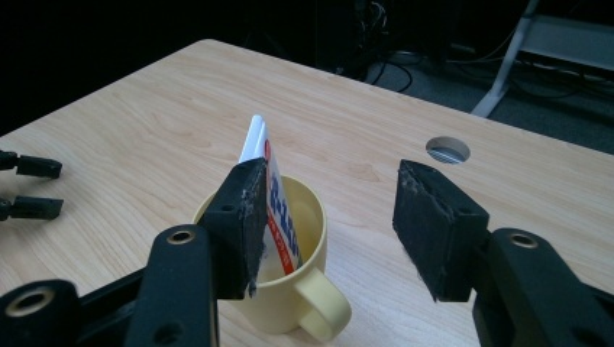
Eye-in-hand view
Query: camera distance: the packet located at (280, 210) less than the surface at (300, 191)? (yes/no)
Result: yes
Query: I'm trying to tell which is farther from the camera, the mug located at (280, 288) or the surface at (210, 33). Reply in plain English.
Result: Out of the mug located at (280, 288) and the surface at (210, 33), the one further from the camera is the surface at (210, 33).
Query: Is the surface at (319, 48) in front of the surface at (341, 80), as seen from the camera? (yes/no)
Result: no
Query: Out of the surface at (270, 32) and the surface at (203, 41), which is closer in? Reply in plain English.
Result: Of the surface at (270, 32) and the surface at (203, 41), the camera is closer to the surface at (203, 41).
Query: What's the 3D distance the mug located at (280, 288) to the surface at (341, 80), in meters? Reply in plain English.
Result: distance from the mug located at (280, 288) to the surface at (341, 80) is roughly 0.402 meters
